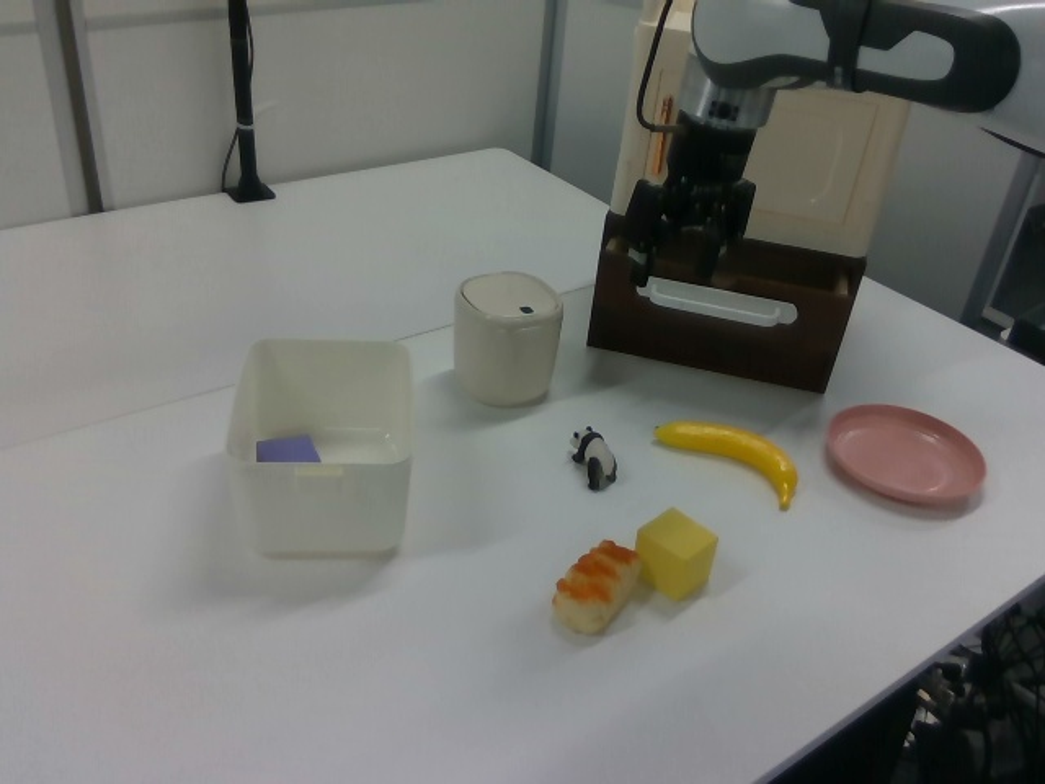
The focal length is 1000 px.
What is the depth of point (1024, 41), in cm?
61.8
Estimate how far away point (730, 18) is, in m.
0.735
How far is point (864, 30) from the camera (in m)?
0.672
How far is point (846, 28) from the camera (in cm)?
68.0
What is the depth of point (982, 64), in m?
0.627
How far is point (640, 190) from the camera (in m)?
0.930
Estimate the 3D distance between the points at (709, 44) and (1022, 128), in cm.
23.3
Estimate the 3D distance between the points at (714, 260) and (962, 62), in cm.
40.3
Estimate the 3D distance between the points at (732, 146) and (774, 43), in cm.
18.8
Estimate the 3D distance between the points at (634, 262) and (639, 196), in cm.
6.8
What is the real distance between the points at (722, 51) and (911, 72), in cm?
14.9
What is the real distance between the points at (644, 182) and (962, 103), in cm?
33.3
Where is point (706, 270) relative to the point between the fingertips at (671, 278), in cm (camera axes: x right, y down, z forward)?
3.8, -1.1, 1.9
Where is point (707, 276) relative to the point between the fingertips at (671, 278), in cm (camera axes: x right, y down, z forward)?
4.0, -0.4, 1.8
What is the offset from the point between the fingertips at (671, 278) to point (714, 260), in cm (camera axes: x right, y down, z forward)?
4.5, -1.9, 0.8
